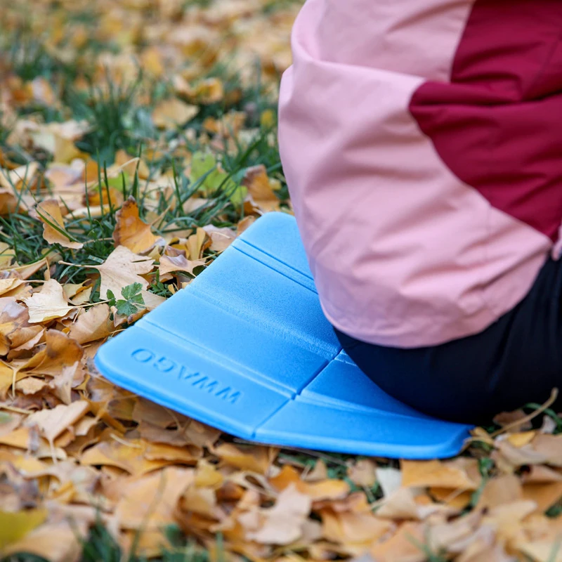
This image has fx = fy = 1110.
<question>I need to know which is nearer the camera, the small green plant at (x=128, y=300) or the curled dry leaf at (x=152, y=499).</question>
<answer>Looks like the curled dry leaf.</answer>
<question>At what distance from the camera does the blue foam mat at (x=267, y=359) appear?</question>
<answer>Looks like 84.5 cm.</answer>
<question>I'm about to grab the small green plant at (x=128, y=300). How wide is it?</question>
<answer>Probably around 2.8 cm.</answer>
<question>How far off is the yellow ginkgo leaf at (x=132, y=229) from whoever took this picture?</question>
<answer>About 99.5 cm.</answer>
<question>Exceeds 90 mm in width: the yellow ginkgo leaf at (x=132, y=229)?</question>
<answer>no</answer>
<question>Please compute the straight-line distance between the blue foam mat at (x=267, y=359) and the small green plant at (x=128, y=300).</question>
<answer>~14.0 cm</answer>
